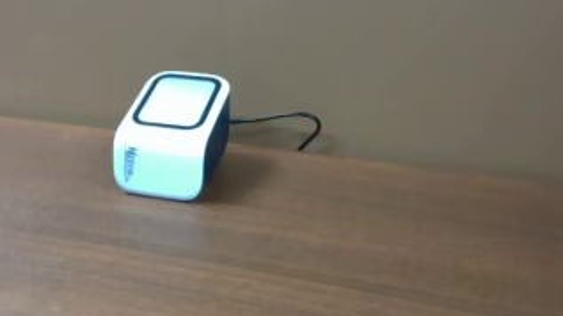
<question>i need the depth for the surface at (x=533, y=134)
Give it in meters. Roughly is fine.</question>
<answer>0.59 meters</answer>
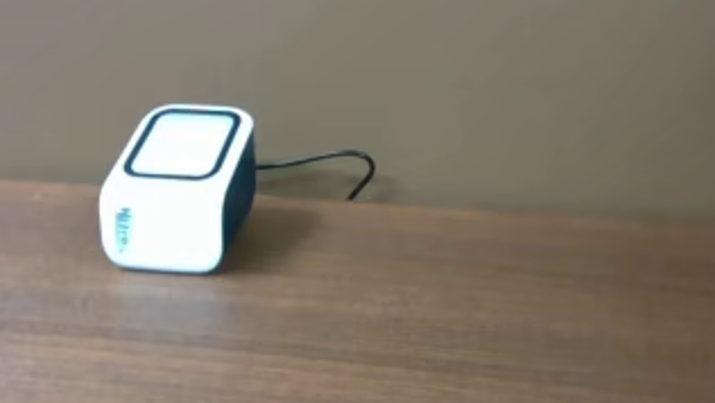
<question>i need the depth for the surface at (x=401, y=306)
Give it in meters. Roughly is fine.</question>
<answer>0.48 meters</answer>
